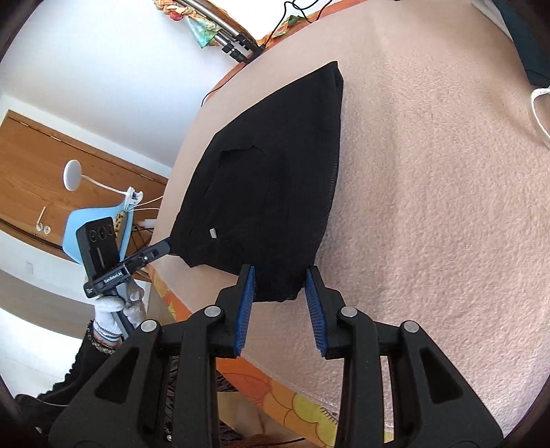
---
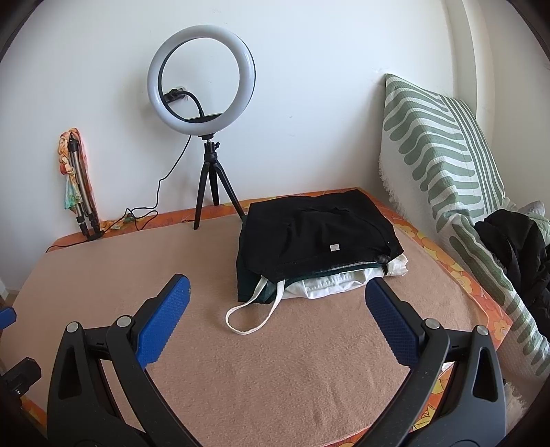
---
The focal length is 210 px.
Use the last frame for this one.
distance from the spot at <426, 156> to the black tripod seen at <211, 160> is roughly 56 centimetres
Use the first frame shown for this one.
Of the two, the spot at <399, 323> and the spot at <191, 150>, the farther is the spot at <191, 150>.
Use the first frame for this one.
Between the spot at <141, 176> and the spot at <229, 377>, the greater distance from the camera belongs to the spot at <141, 176>.
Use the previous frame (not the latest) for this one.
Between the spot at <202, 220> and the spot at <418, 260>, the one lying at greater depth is the spot at <202, 220>.
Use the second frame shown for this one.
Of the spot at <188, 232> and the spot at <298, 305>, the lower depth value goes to the spot at <298, 305>.
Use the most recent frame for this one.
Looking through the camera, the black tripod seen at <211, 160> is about 46 centimetres away.
